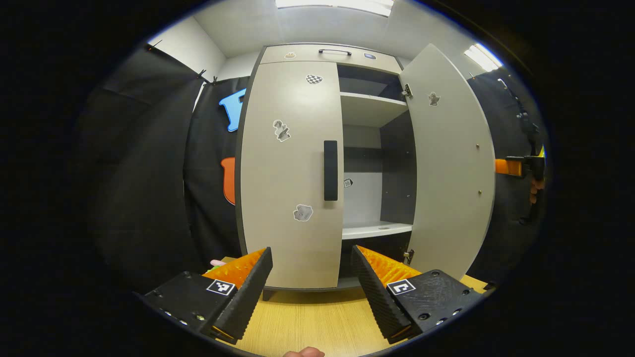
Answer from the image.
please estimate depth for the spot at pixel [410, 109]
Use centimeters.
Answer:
I'd say 37.3 cm.
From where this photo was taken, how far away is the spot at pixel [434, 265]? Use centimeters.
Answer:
Roughly 26.6 cm from the viewpoint.
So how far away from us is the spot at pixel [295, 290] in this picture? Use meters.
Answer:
Close to 0.360 m.
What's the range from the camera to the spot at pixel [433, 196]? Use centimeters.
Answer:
Approximately 32.4 cm.
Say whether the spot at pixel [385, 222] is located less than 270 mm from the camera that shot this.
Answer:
no
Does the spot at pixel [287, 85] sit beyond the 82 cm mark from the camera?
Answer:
no
